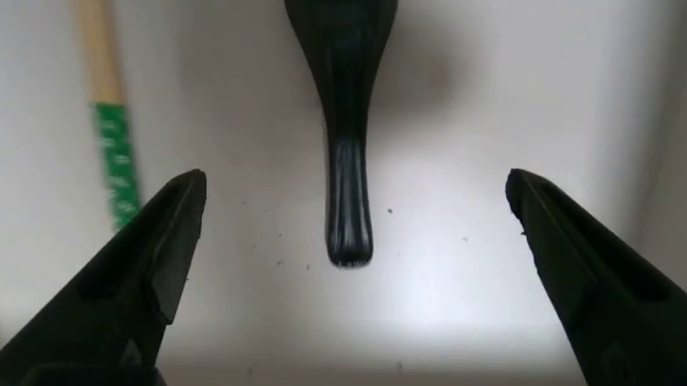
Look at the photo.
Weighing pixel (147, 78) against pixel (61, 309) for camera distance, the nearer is pixel (61, 309).
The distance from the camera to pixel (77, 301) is eight centimetres.
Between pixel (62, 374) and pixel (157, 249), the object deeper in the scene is pixel (157, 249).
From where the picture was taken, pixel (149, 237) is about ten centimetres away.
